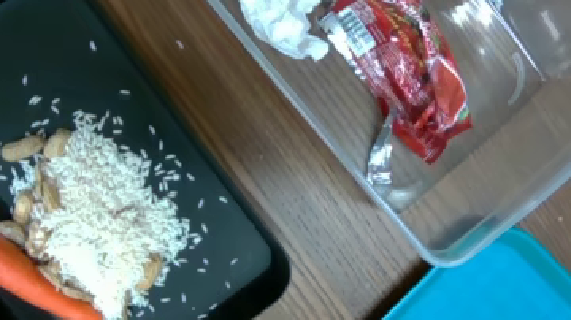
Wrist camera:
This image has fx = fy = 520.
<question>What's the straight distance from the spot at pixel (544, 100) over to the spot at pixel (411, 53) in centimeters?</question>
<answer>12.6 cm</answer>
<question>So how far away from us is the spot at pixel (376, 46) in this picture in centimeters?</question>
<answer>35.3 cm</answer>
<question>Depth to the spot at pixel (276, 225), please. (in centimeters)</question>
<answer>37.3 cm</answer>
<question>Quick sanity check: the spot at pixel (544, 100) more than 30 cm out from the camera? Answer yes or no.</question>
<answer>yes</answer>
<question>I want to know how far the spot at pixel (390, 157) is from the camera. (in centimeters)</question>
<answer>37.3 cm</answer>
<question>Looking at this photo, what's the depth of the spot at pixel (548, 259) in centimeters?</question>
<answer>38.1 cm</answer>
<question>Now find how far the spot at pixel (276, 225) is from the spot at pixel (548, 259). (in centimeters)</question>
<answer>21.0 cm</answer>
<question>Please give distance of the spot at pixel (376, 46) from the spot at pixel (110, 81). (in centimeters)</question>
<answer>18.1 cm</answer>
